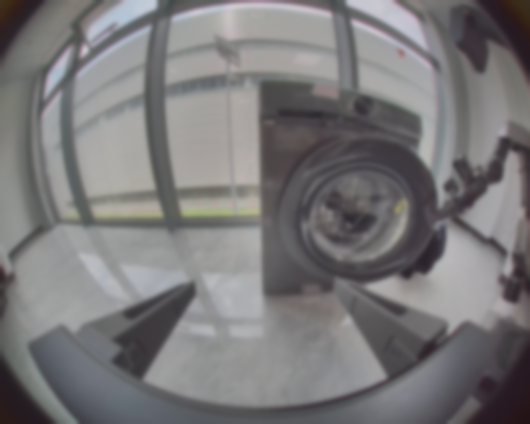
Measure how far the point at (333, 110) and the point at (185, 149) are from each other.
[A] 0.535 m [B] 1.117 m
B
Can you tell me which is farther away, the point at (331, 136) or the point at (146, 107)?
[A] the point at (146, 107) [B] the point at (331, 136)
A
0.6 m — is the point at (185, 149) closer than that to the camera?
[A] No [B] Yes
A
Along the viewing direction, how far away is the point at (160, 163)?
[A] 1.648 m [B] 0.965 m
B
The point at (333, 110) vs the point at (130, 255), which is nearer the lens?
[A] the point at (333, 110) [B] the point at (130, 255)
A
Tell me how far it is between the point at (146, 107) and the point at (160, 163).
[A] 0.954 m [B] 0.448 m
B
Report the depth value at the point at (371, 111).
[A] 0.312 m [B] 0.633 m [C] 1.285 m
A
